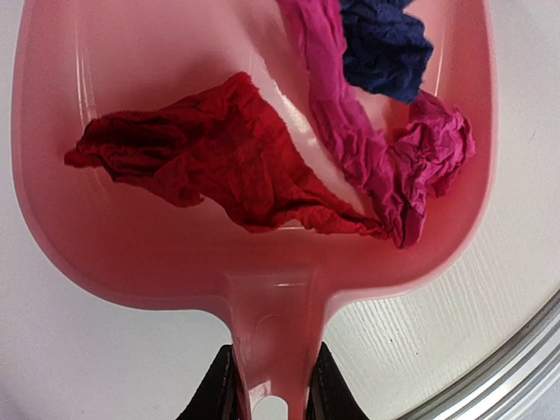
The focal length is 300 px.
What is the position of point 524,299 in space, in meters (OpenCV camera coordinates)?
(0.215, 0.080, 0.181)

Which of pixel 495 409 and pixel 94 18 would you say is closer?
pixel 94 18

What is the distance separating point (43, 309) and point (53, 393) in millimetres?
94

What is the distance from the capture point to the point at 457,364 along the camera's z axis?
0.183 metres

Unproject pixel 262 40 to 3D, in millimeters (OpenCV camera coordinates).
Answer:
(-4, -62, 100)

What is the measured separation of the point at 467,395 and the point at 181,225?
257mm

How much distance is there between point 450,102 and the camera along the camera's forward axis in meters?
0.108

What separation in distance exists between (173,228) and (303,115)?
6.2 centimetres

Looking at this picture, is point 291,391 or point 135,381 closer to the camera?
point 291,391

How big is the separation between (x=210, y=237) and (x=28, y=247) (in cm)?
20.1

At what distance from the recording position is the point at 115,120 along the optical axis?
0.090 metres

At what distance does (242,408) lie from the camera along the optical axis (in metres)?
0.061

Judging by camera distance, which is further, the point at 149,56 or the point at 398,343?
the point at 398,343

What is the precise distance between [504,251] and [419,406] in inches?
5.58

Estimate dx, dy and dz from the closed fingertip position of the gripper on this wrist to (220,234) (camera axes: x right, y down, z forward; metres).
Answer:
(-0.018, -0.043, 0.009)

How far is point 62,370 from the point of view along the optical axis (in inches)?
7.49

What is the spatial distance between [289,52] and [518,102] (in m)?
0.213

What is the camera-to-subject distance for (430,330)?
0.183 meters

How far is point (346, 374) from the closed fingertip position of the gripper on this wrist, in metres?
0.126

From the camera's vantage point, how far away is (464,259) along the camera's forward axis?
181mm

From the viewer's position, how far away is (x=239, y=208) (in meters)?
0.088

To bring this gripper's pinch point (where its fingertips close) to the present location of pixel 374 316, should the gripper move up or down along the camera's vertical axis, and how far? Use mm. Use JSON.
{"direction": "down", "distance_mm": 22}

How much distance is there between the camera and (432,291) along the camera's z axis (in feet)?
0.597

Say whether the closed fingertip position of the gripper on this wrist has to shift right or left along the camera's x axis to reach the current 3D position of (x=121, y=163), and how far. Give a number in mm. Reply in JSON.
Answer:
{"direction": "left", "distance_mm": 48}

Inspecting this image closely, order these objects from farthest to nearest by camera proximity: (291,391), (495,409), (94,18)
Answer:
(495,409) → (94,18) → (291,391)

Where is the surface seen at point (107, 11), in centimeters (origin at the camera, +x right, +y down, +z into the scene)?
(-6.9, -8.1, 9.3)

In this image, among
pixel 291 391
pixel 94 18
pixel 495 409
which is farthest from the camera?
pixel 495 409
